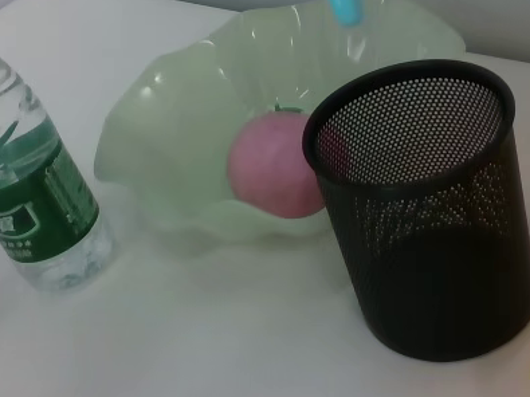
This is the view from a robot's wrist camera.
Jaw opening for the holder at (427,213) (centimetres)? 8cm
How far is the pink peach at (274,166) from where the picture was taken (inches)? 16in
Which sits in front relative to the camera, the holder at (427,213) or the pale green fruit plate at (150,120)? the holder
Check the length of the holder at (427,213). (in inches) 5in
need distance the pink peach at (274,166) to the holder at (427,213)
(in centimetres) 13cm
